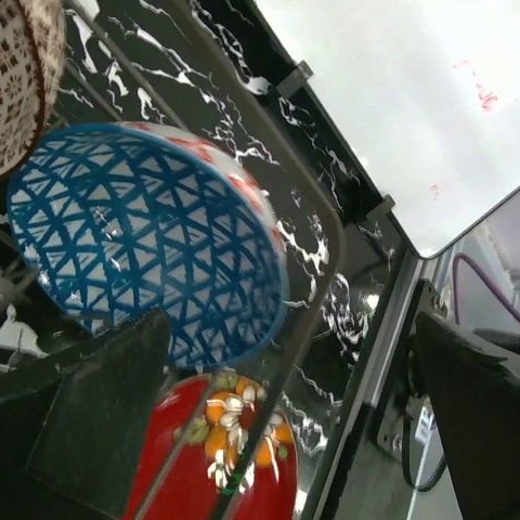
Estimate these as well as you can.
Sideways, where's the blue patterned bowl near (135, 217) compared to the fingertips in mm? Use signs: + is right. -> -75
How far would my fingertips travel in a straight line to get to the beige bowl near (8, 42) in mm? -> 142
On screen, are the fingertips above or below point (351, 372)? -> above
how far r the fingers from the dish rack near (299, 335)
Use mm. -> 206
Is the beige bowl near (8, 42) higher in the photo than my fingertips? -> yes
